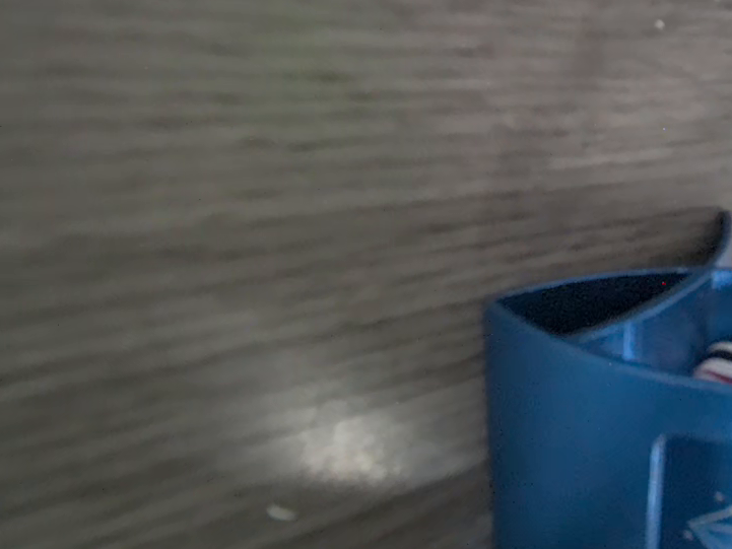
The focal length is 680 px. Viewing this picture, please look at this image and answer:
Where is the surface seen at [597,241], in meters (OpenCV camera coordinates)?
(0.030, -0.004, 0.083)

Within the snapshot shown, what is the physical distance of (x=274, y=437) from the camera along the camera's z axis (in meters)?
0.074

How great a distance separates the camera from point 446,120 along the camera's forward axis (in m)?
0.069

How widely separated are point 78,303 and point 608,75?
57mm

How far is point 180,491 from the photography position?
7.2cm

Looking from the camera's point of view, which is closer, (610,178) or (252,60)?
(252,60)

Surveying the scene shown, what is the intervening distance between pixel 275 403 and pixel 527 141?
3.7cm

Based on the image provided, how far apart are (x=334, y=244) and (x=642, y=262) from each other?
4.5 cm

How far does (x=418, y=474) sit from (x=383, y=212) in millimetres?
32

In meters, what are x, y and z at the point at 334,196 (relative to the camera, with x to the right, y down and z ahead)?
(-0.002, -0.007, 0.067)

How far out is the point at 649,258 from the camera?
89mm

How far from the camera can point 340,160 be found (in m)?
0.066

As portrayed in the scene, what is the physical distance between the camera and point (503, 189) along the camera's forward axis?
0.075 m

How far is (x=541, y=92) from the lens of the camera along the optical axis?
0.072 m

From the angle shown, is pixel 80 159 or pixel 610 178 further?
pixel 610 178

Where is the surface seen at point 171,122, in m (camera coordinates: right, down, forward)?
(-0.014, -0.011, 0.060)

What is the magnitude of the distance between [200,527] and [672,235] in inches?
2.60

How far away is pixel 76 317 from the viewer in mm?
63

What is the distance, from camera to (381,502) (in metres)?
0.083
